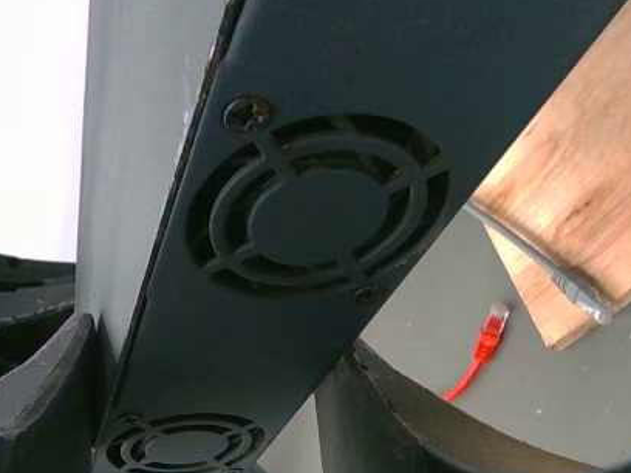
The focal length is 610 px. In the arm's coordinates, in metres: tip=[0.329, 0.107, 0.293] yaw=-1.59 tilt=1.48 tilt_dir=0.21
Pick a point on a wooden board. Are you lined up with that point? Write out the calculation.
Wooden board: pixel (611, 181)
Spot straight below the gripper: (216, 326)
Error right in the image ≈ -0.056 m, ignoring height (the point only appears right of the landing spot because of the viewpoint)
Error up in the image ≈ 0.139 m
Image right, in the arm's axes = (cos(yaw), sin(yaw)) = (cos(-1.59), sin(-1.59)) = (-0.019, -1.000)
Image up, in the arm's axes = (-sin(yaw), cos(yaw)) = (1.000, -0.019)
Move = error right × image right + error up × image up = -0.056 × (-0.019, -1.000) + 0.139 × (1.000, -0.019) = (0.140, 0.053) m
New position = tip + move = (0.329, 0.107) + (0.140, 0.053) = (0.469, 0.160) m
Distance to move = √(0.140² + 0.053²) = 0.150 m
Lined up (within 0.02 m)? 0.150 ≥ 0.02, so no
